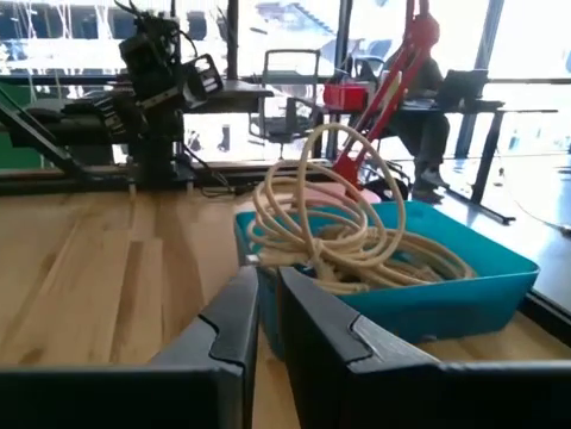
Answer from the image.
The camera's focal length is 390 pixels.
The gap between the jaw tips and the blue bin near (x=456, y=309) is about 30.4 cm.
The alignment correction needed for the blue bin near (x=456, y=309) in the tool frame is 18.6 cm to the right and 14.3 cm down.
